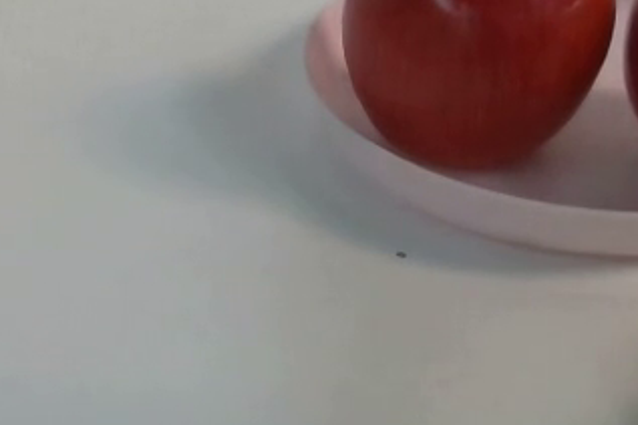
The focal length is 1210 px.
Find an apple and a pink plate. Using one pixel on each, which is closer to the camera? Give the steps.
Apple: pixel (480, 5), depth ≈ 33.9 cm
Pink plate: pixel (596, 192), depth ≈ 37.7 cm
Comparison: 33.9 < 37.7
Closer: apple
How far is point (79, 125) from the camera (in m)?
0.427
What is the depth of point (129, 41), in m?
0.475
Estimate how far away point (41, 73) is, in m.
0.458
